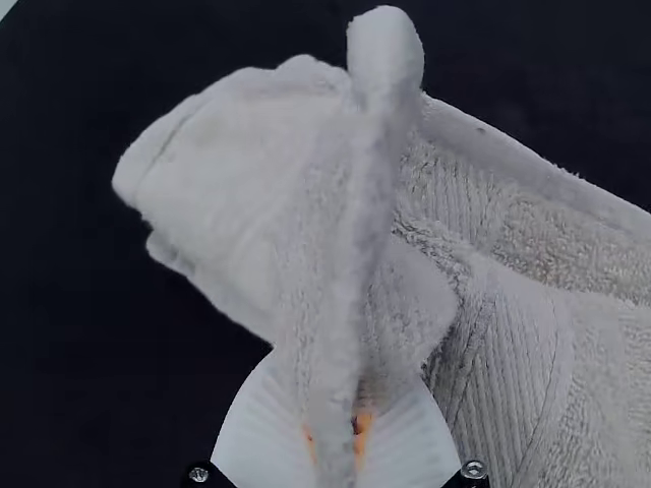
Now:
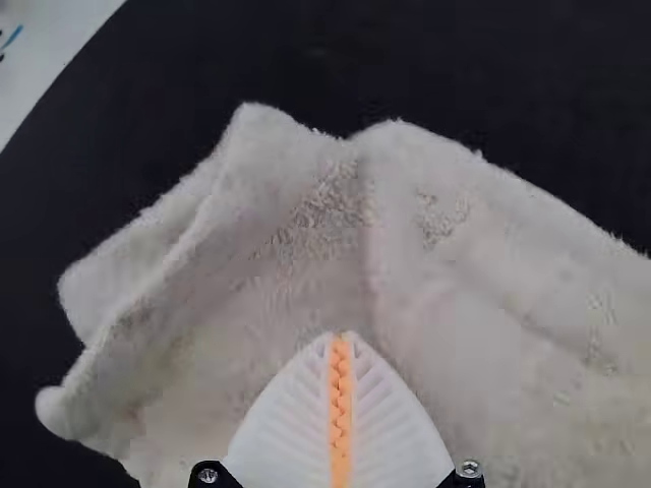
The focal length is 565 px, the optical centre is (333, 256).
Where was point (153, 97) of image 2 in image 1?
[85, 33]
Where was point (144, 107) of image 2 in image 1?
[79, 41]
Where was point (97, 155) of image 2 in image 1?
[42, 82]
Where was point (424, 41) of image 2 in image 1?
out of view
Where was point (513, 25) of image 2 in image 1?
out of view
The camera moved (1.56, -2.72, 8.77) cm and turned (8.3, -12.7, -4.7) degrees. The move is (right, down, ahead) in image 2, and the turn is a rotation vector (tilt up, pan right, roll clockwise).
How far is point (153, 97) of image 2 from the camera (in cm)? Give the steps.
Match in image 1: (85, 33)
Lens distortion: too large to triangulate
Depth by eye ≈ 28.1 cm
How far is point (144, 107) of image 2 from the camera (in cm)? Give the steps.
Match in image 1: (79, 41)
Lens distortion: too large to triangulate
Depth by eye ≈ 28.0 cm
